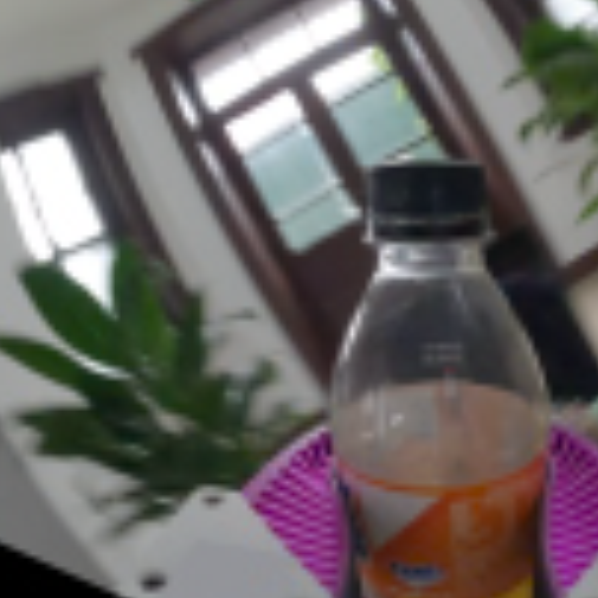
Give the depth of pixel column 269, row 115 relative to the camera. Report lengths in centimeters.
368.8 centimeters

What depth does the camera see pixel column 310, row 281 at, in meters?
3.850 meters

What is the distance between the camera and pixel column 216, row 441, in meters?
0.539 meters

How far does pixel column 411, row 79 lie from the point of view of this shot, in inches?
133.3 inches

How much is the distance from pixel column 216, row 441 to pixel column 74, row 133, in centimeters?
380.2 centimeters

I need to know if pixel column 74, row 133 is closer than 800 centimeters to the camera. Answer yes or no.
yes

